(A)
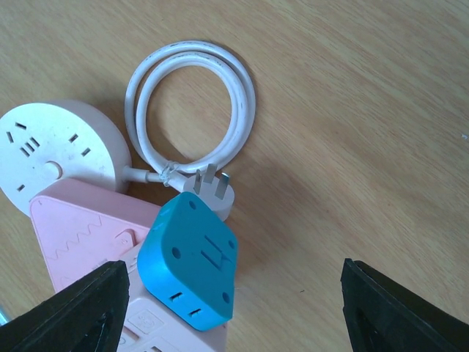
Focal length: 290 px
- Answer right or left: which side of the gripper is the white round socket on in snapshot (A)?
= left
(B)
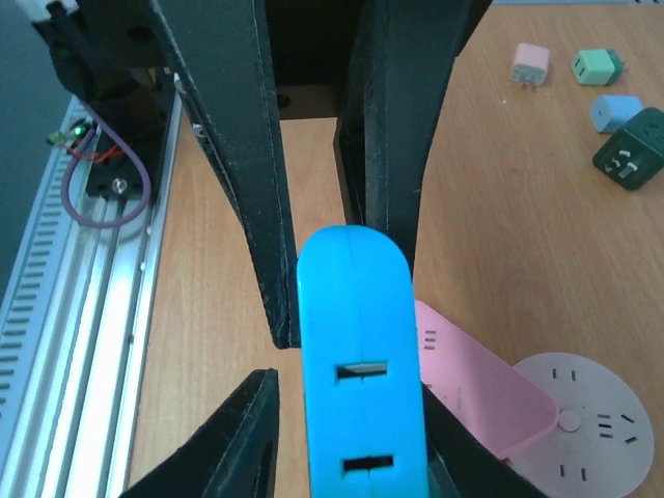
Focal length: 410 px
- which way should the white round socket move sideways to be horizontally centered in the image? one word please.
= left
